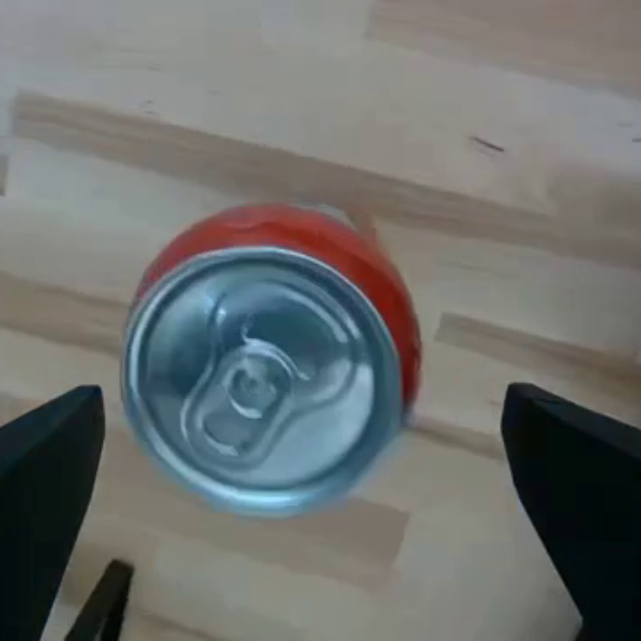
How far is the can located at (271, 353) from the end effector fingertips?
That's about 0.6 inches.
